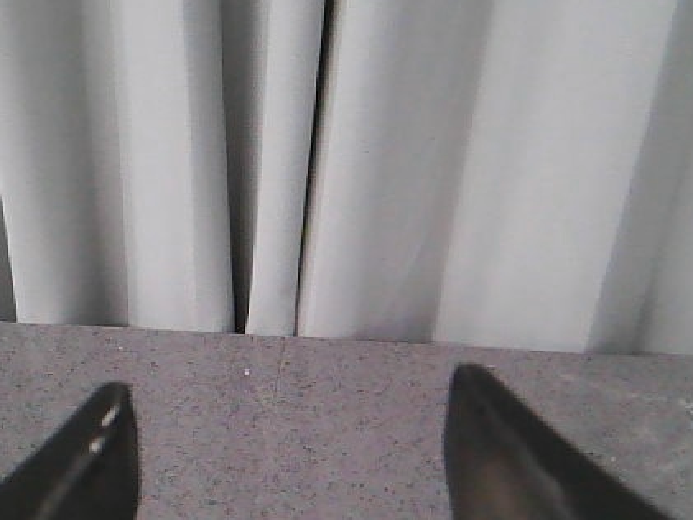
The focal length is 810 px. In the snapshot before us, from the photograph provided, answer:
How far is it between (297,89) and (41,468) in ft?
1.645

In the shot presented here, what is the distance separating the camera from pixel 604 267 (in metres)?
0.641

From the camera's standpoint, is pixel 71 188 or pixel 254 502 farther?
pixel 71 188

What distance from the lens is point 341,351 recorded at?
0.664 m

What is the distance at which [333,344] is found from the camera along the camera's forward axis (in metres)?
0.670

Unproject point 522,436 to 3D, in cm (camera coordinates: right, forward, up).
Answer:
(1.9, 9.4, -2.0)

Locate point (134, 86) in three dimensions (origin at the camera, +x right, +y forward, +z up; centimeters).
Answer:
(-15.6, 58.1, 12.8)

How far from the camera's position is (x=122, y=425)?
0.322ft

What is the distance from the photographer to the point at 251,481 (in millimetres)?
541

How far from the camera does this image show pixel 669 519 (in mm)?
79

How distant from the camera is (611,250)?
2.080 feet

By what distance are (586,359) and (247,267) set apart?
0.280 metres

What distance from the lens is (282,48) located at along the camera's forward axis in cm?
55.1

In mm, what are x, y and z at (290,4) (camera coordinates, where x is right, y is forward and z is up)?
(-37, 535, 172)

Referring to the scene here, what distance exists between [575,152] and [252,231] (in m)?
0.251

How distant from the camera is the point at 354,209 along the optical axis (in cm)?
61.9

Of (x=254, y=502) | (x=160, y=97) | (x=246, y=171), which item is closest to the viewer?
(x=254, y=502)

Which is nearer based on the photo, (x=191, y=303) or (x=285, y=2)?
(x=285, y=2)

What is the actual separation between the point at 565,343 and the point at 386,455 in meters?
0.202

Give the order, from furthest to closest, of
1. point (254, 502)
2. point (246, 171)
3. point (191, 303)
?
point (191, 303) > point (246, 171) > point (254, 502)

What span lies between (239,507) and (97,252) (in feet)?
0.889

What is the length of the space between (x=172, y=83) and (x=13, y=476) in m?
0.510

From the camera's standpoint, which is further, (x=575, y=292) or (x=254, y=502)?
(x=575, y=292)
